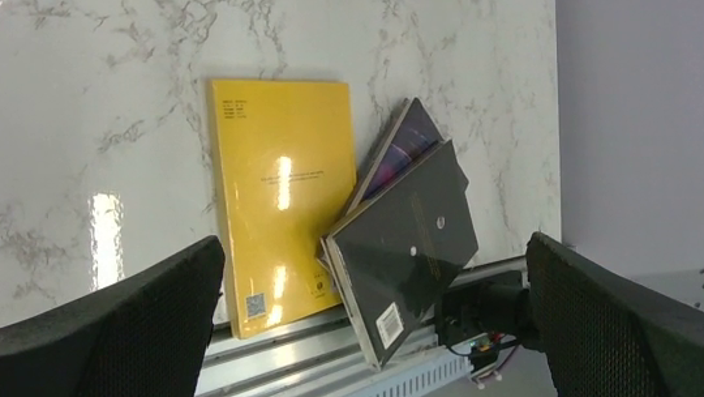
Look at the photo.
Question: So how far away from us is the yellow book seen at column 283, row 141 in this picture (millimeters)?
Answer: The depth is 457 mm.

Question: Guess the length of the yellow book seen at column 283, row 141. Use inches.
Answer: Best guess, 8.4 in.

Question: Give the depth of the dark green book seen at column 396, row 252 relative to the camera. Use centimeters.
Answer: Close to 50.6 cm.

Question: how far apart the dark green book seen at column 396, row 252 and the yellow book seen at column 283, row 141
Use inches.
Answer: They're about 6.1 in apart.

